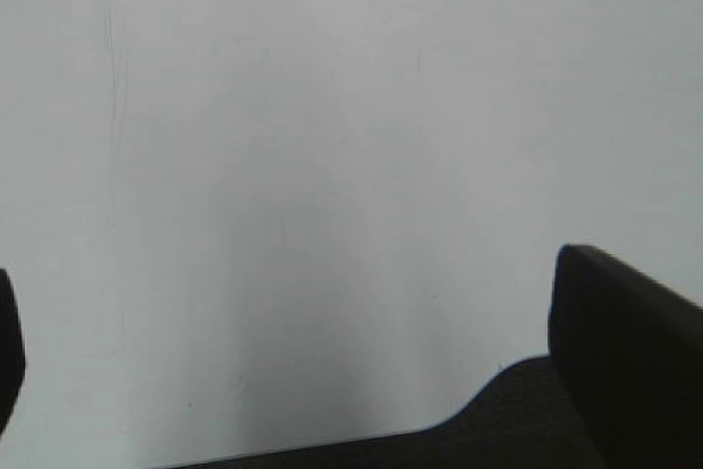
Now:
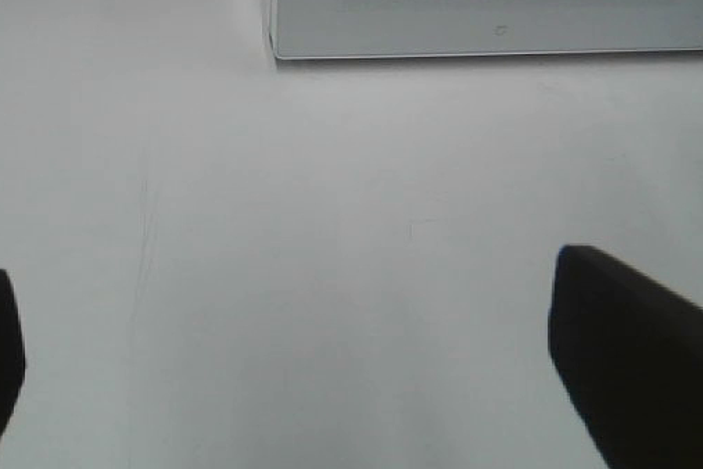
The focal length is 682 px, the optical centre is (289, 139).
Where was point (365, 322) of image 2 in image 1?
[369, 172]
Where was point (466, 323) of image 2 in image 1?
[480, 168]
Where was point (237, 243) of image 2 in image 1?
[222, 86]
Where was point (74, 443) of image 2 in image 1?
[62, 316]
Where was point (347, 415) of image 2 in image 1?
[352, 273]
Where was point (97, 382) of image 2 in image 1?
[80, 250]
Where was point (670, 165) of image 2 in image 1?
out of view
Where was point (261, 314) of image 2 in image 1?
[254, 167]
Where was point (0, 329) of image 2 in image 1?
on the gripper
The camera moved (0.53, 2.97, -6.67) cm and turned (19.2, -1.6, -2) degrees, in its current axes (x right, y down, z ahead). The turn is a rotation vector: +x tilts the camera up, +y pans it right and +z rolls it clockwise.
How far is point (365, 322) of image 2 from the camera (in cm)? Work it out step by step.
Match in image 1: (369, 172)
Lens distortion: small
Corrected for the turn = (369, 172) rotated by (-19.2, 1.6, 2) degrees = (390, 418)
Shift in y = 418 − 322 = 96 px
Pixels from centre = 418 − 139 = 279 px
Depth = (focal length × move down − pixels from centre × move ahead) ÷ shift = (682 × 2.97 − 279 × (-6.67)) ÷ 96 = (2025.54 − (-1860.93)) ÷ 96 = 3886.47 ÷ 96 = 40.5 cm
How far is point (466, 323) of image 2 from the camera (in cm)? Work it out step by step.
Match in image 1: (480, 168)
Lens distortion: small
Corrected for the turn = (480, 168) rotated by (-19.2, 1.6, 2) degrees = (511, 419)
Shift in y = 419 − 323 = 96 px
Pixels from centre = 419 − 139 = 280 px
Depth = (focal length × move down − pixels from centre × move ahead) ÷ shift = (682 × 2.97 − 280 × (-6.67)) ÷ 96 = (2025.54 − (-1867.6)) ÷ 96 = 3893.14 ÷ 96 = 40.6 cm
